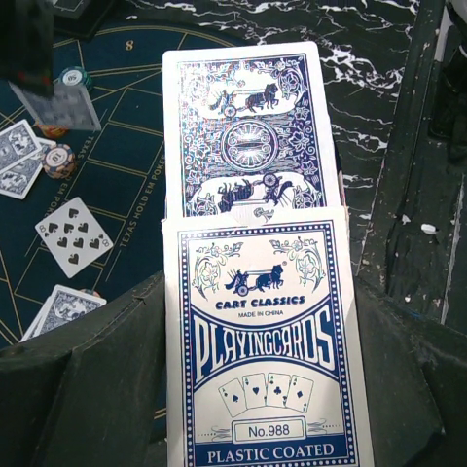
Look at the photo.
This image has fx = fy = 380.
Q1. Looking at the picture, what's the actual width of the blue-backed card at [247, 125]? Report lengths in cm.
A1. 6.3

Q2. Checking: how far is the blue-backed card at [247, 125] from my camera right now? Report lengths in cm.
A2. 14.7

